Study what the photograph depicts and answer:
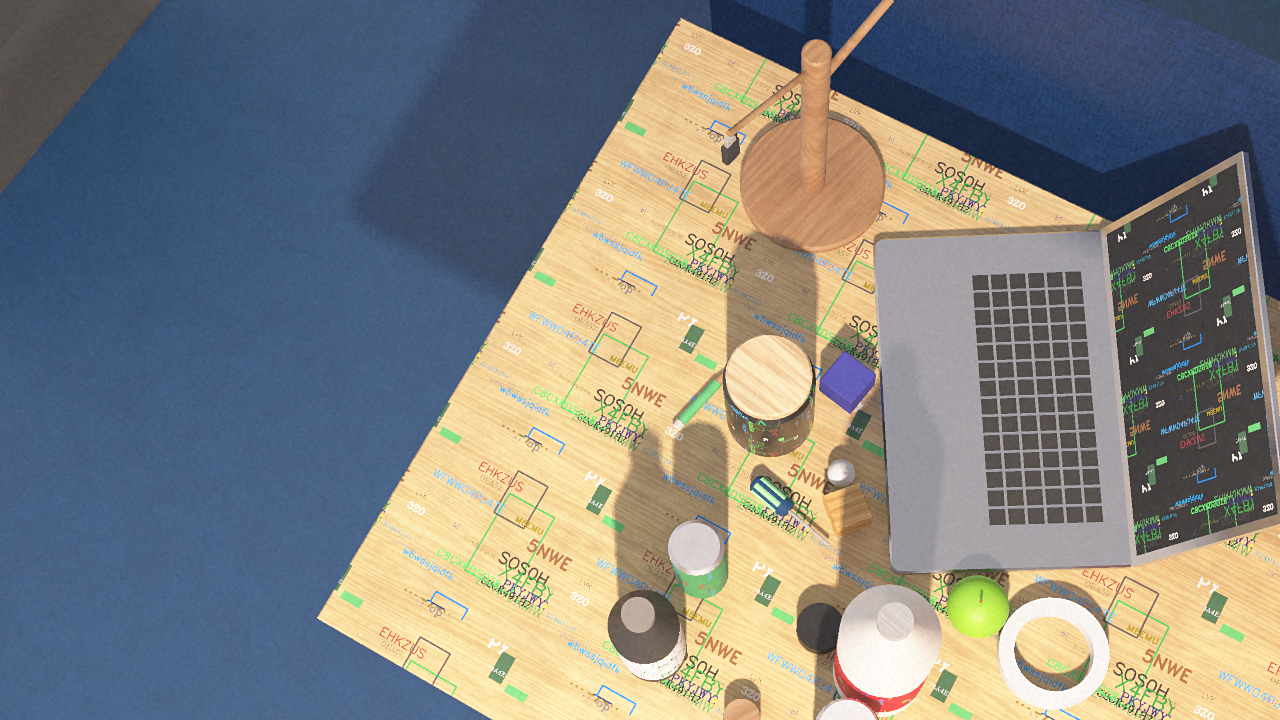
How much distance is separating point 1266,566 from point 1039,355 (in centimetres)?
30.1

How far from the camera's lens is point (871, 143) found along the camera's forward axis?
198.3 cm

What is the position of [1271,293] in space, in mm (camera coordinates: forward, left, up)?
(2087, -706, 74)

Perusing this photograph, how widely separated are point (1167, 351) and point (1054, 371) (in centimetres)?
12.4

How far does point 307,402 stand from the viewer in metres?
2.944

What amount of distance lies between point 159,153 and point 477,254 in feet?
1.871

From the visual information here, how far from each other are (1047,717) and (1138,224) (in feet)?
1.636

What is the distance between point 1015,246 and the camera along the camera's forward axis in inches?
76.22

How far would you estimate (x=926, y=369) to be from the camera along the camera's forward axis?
1904mm

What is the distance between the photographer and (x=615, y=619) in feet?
5.570

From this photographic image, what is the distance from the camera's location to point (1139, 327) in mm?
1857

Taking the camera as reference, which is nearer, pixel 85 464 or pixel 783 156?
pixel 783 156

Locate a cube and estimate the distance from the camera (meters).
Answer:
[847, 382], 1.877 meters

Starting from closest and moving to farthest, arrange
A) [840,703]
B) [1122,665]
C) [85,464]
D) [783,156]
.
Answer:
[840,703] → [1122,665] → [783,156] → [85,464]

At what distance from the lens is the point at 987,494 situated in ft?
6.107

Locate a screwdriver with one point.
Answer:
[777, 501]

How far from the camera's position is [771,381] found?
1770 mm

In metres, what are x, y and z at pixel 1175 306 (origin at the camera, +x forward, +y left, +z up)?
(1.809, -0.519, 0.052)

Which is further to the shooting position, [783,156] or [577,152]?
[577,152]
